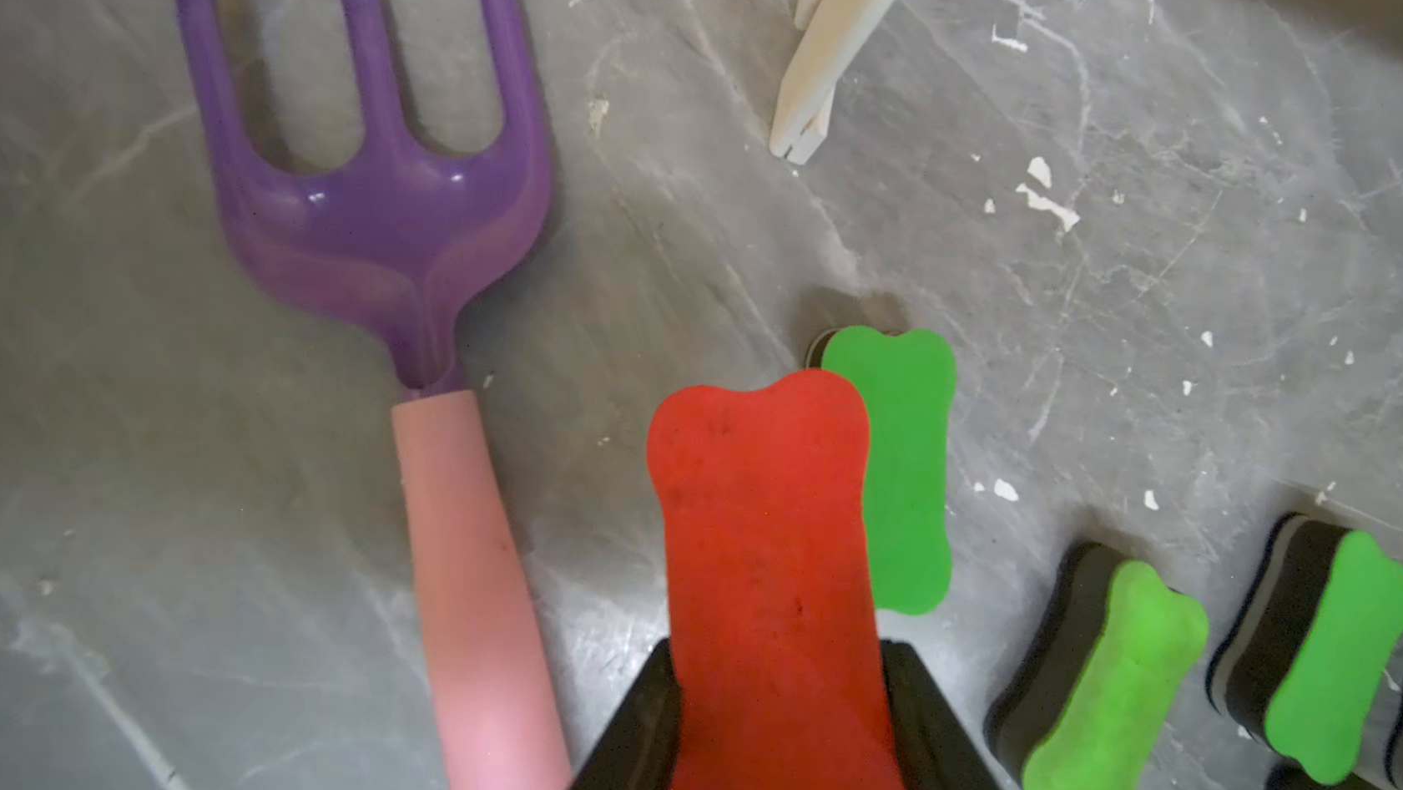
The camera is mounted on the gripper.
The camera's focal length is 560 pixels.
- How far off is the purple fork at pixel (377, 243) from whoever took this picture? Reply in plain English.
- The purple fork at pixel (377, 243) sits 13.1 cm from the camera.
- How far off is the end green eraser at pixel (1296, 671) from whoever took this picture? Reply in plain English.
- The end green eraser at pixel (1296, 671) sits 17.4 cm from the camera.
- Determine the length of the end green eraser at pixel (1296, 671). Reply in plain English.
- Measured end to end, the end green eraser at pixel (1296, 671) is approximately 7.1 cm.
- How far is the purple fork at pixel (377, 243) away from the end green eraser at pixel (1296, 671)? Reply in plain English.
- The purple fork at pixel (377, 243) and the end green eraser at pixel (1296, 671) sit about 28.5 cm from each other.
